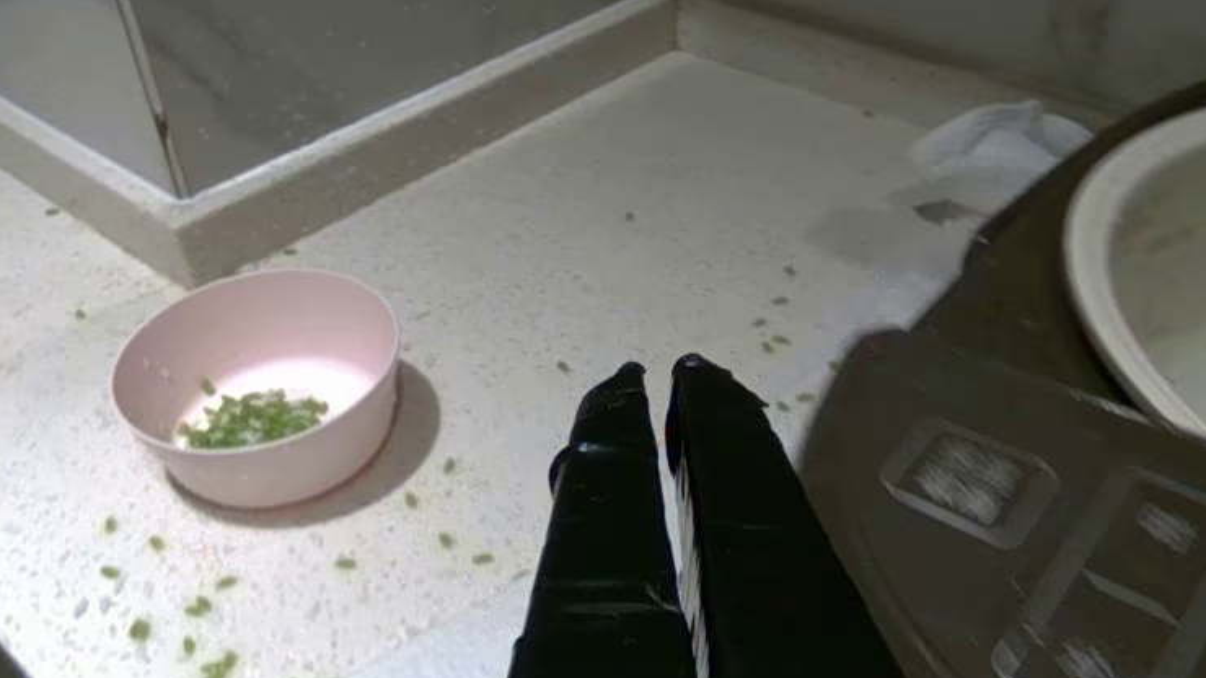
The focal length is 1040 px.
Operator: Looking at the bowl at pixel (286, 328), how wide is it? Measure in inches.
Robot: Something like 4.7 in.
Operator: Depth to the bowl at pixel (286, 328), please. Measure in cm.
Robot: Roughly 47.7 cm from the viewpoint.
